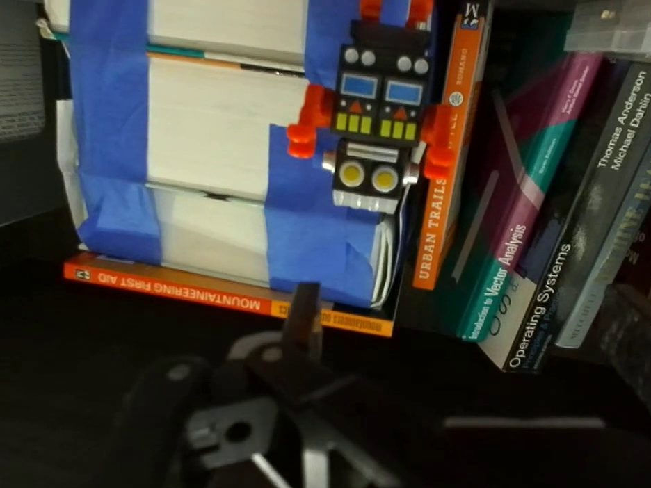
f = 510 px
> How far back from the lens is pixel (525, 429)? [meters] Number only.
0.091
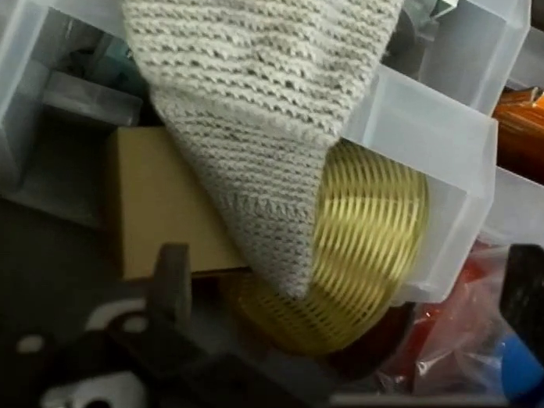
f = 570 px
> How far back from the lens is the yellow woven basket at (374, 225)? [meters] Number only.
0.363
